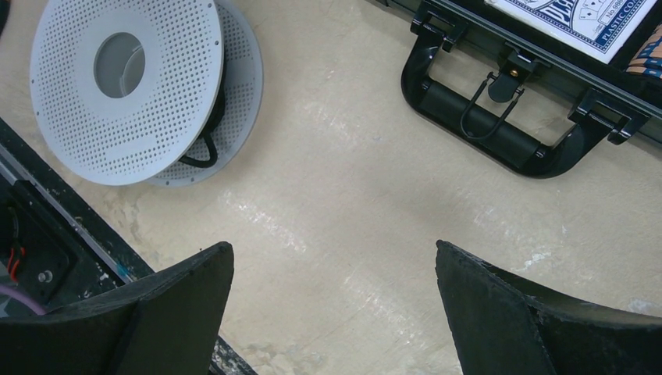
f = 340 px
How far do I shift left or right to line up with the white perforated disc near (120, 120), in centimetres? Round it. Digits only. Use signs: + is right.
-18
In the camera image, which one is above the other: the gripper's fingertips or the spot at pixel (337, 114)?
The spot at pixel (337, 114).
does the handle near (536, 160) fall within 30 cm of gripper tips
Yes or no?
Yes.
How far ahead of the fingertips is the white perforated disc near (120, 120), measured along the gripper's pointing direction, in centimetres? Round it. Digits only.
15
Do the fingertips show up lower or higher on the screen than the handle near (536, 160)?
Lower.
